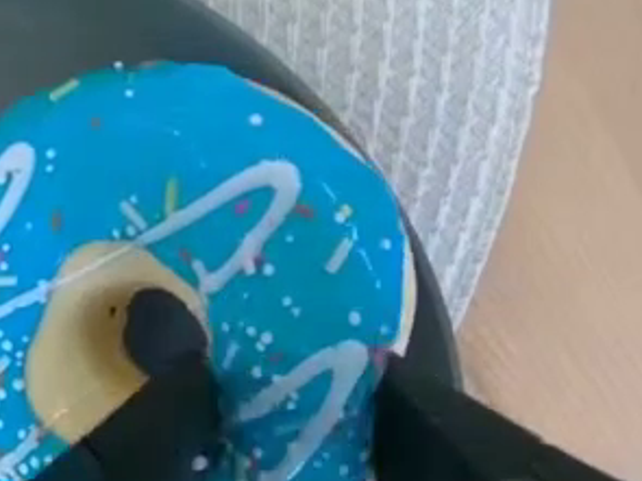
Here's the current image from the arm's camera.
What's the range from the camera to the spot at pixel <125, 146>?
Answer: The spot at pixel <125, 146> sits about 9.3 cm away.
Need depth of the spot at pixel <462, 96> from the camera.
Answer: I'd say 13.6 cm.
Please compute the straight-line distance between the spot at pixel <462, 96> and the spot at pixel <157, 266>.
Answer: Roughly 6.9 cm in a straight line.
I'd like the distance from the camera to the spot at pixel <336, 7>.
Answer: 13.0 cm.
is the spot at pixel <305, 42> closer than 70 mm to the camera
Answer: no
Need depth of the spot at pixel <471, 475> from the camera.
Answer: 7.1 cm.
